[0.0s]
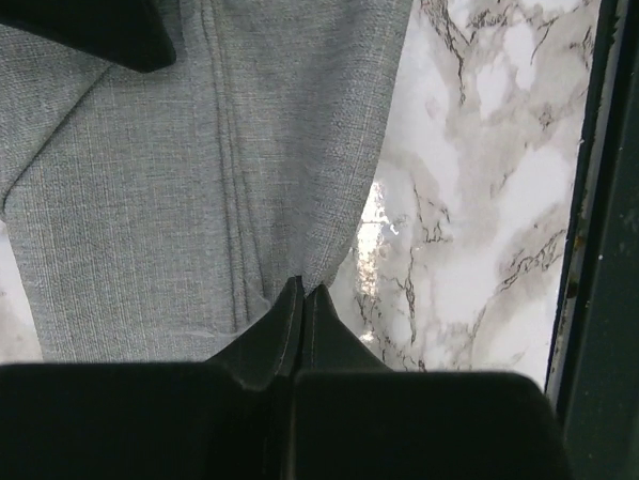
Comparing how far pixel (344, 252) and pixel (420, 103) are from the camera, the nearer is pixel (344, 252).
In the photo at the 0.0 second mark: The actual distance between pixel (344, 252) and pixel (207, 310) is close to 0.068 metres.
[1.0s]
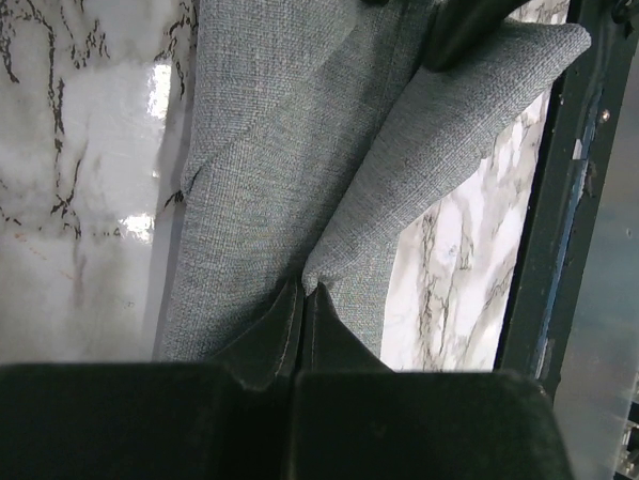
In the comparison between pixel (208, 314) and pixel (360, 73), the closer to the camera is pixel (208, 314).
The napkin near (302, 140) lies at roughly 0.139 metres from the camera.
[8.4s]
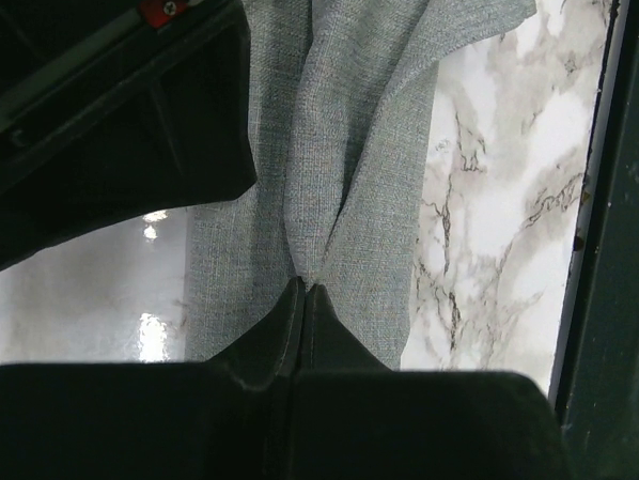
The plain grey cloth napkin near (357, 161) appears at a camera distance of 0.144 metres.
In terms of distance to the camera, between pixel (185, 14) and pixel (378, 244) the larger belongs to pixel (378, 244).
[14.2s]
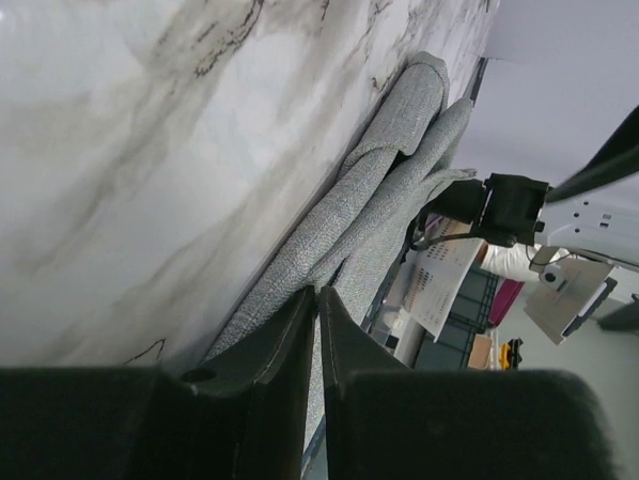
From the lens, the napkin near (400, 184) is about 0.173 metres away.
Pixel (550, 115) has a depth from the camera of 0.725 metres.
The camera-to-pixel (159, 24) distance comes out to 0.055 metres.
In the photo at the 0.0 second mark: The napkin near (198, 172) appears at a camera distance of 0.162 metres.
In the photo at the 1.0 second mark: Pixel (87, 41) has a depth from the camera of 0.103 metres.
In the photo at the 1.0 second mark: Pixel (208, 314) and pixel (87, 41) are 0.079 metres apart.
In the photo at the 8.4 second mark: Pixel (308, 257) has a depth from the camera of 0.142 metres.
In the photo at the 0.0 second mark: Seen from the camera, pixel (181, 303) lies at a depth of 0.173 metres.
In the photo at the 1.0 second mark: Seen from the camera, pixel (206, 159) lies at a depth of 0.119 metres.
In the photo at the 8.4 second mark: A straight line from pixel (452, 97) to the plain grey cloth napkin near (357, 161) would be 0.077 metres long.
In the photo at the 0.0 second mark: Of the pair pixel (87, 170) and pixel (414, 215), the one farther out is pixel (414, 215).
